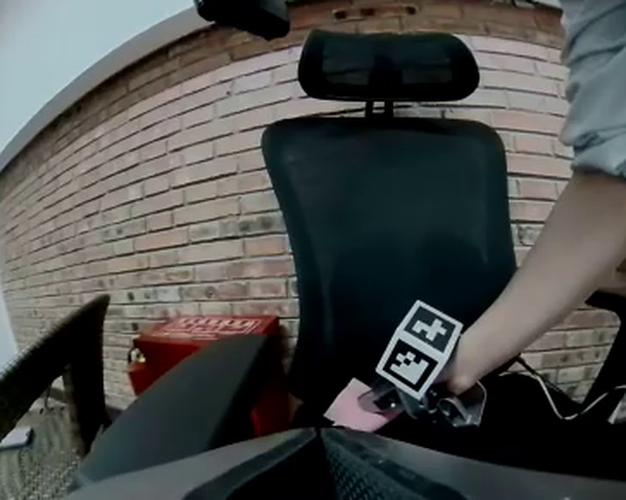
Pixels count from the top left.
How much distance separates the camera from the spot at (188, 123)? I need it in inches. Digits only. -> 33.3
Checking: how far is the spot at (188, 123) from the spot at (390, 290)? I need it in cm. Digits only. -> 86.3
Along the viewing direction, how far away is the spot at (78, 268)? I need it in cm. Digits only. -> 99.8
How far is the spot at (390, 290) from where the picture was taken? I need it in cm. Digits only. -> 50.8
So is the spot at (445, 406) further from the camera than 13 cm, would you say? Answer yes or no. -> yes
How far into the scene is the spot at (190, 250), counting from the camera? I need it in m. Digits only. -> 0.859
